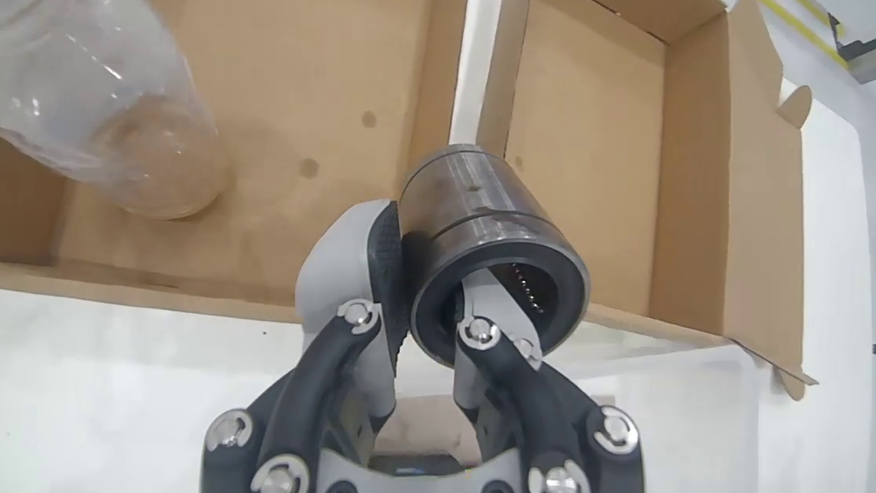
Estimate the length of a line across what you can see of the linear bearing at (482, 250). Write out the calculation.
Physical size ≈ 5.1 cm
Edge pixels: (402, 262), (567, 239)
Size in pixels = √((567 − 402)² + (262 − 239)²) = 167 px
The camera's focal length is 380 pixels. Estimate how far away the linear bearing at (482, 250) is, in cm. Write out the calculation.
Depth = focal length × physical size ÷ size in pixels = 380 × 5.1 ÷ 167 = 11.6 cm
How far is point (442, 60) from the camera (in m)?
0.26
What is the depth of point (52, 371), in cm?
19.6
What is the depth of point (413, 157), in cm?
27.0
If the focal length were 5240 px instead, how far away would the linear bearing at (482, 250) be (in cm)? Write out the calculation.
Depth = focal length × physical size ÷ size in pixels = 5240 × 5.1 ÷ 167 = 160.0 cm
